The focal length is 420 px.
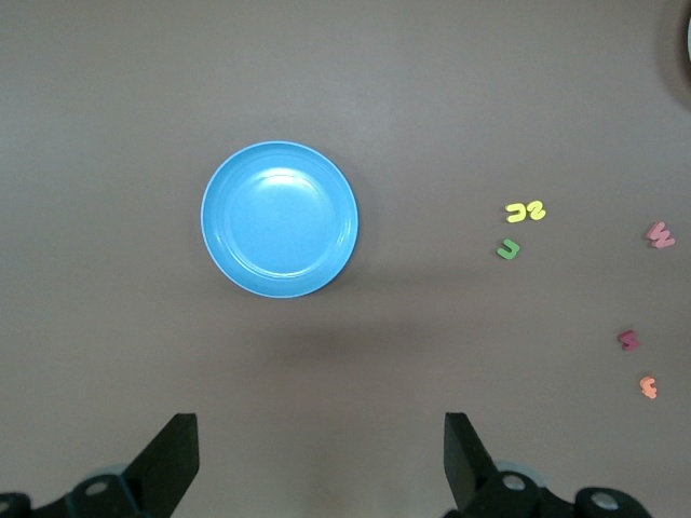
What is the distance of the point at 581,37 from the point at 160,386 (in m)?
0.720

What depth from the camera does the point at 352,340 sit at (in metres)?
0.579

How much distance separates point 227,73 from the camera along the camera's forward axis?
516 mm

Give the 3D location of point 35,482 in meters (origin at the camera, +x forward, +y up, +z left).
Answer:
(0.618, -0.326, 0.466)

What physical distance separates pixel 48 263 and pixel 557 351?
2.328ft

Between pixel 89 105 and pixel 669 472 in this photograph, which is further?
pixel 669 472

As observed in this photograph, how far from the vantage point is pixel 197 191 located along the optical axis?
54.3 centimetres

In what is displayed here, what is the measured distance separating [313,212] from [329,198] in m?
0.028

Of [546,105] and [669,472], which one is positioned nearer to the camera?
[546,105]

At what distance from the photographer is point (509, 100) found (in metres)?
0.523

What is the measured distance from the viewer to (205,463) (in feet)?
2.011

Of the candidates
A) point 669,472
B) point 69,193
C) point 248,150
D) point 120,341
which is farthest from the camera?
point 669,472

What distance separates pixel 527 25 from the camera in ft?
1.660

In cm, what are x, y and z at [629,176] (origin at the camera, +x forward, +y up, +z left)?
(54.0, 11.4, -36.6)

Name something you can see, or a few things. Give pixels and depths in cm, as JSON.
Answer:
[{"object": "blue plate", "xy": [279, 220], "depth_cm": 54.3}, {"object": "green arch", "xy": [511, 248], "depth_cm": 55.2}]

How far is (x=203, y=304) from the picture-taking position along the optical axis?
0.570m

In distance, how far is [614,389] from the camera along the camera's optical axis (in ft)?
1.948

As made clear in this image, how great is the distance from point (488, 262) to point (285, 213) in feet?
0.909
